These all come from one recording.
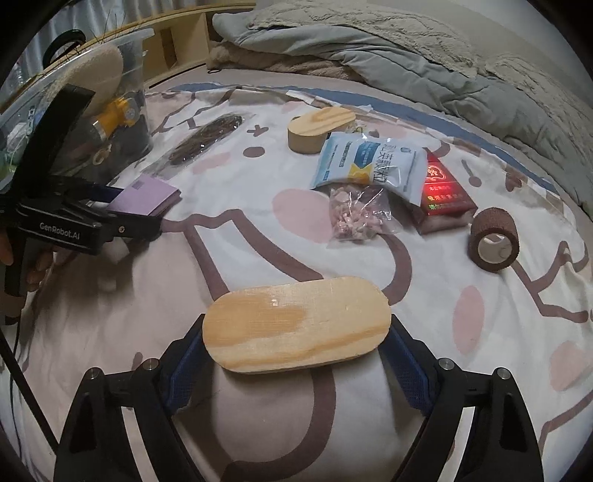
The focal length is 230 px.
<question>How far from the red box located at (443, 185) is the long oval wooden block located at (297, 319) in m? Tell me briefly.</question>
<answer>Looks like 0.156 m.</answer>
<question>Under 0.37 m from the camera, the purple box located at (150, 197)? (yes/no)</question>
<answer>Yes.</answer>
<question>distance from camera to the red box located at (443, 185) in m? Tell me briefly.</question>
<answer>The red box located at (443, 185) sits about 0.153 m away.</answer>
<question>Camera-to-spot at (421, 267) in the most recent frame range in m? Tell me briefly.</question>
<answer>Its depth is about 0.137 m.</answer>
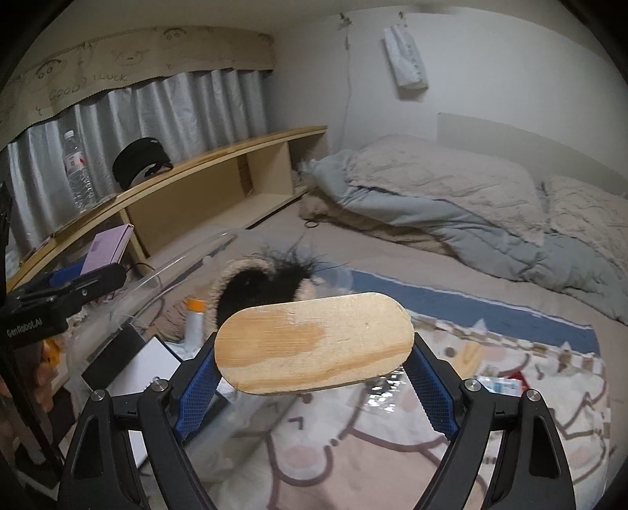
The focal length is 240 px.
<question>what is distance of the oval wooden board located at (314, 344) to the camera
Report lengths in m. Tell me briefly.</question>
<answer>I'd estimate 0.093 m.</answer>
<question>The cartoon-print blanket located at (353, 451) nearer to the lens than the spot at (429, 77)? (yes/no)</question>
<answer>Yes.</answer>
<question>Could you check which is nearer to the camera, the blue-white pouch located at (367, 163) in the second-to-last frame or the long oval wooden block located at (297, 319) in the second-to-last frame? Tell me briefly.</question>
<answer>The long oval wooden block is the nearer one.</answer>
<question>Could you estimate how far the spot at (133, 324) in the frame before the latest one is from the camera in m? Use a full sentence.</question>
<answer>The spot at (133, 324) in the frame before the latest one sits about 0.116 m away.</answer>
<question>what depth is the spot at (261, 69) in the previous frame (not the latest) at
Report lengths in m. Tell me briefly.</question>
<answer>Roughly 0.528 m from the viewpoint.</answer>
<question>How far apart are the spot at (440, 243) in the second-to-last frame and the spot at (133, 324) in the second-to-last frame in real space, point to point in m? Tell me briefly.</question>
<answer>They're about 0.223 m apart.</answer>
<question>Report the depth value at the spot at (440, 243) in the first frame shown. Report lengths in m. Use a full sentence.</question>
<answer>The camera is 0.147 m from the spot at (440, 243) in the first frame shown.</answer>
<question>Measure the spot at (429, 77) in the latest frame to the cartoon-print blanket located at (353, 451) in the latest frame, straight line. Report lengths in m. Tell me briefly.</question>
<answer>Straight line: 1.235 m.</answer>
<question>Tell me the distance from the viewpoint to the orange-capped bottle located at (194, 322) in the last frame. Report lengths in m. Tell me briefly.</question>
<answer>0.292 m, roughly.</answer>
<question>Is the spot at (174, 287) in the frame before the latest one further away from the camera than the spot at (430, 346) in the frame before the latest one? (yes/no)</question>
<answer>Yes.</answer>
